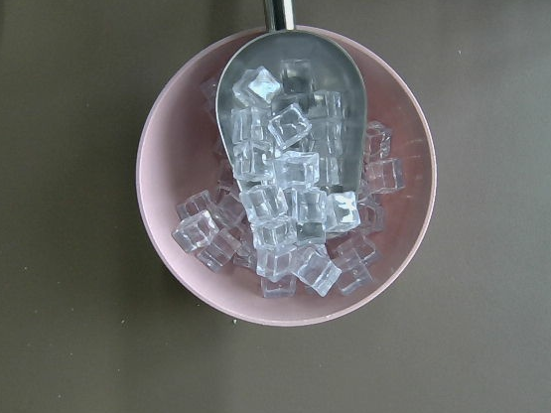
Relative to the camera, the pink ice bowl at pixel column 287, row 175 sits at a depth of three hundred five millimetres.
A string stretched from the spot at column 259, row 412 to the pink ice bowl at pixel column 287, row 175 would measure two hundred twenty-two millimetres.
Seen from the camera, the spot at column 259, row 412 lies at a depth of three hundred ninety-eight millimetres.
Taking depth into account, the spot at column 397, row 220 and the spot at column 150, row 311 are two hundred twenty-four millimetres apart.
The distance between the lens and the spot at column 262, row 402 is three hundred ninety-eight millimetres.
